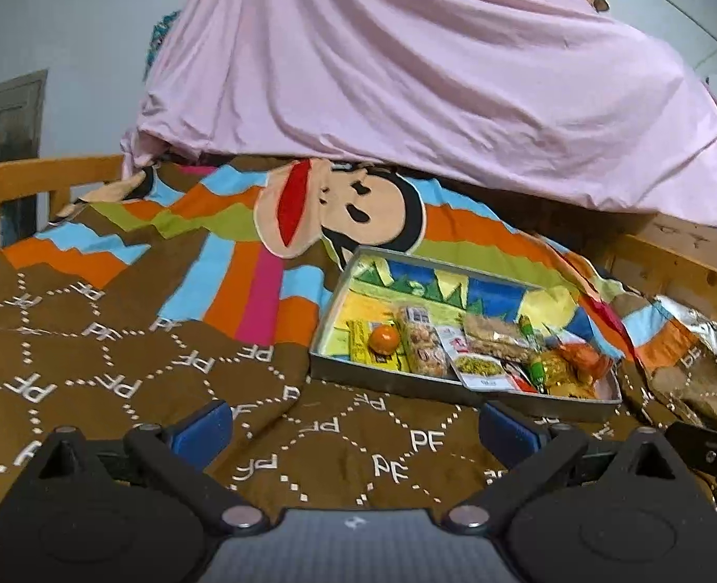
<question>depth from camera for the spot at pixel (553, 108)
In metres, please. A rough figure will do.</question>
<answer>About 0.65 m.</answer>
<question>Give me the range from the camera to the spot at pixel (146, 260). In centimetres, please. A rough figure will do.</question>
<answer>About 43 cm.</answer>
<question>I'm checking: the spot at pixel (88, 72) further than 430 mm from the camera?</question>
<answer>Yes.</answer>
